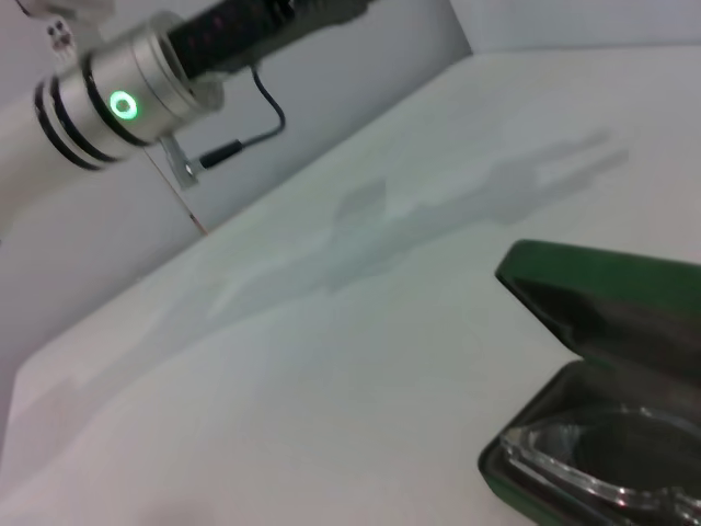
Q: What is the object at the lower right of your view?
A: It is an open green glasses case with clear-framed glasses inside.
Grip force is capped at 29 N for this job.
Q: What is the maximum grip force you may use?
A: 29 N
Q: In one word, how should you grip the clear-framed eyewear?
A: Gently
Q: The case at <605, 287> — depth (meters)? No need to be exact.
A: 0.21 metres
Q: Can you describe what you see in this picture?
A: A white robot arm with a glowing green ring reaches over a white table, where an open green case holds a pair of clear-framed glasses.
